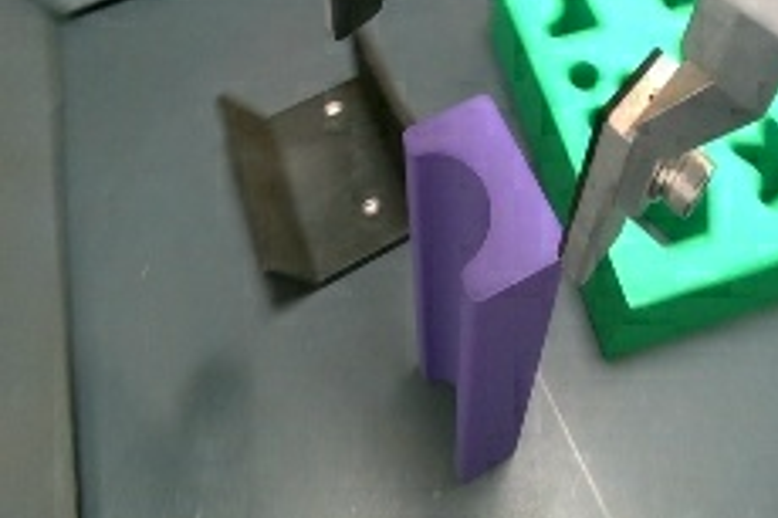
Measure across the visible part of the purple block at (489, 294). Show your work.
Physical size ≈ 15.0 cm
Edge pixels: (475, 100), (502, 458)
Size in the image = sqrt((502 - 475)^2 + (458 - 100)^2) = 359 px
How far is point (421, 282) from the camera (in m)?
0.24
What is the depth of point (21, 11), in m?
0.44
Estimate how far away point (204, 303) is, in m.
0.33
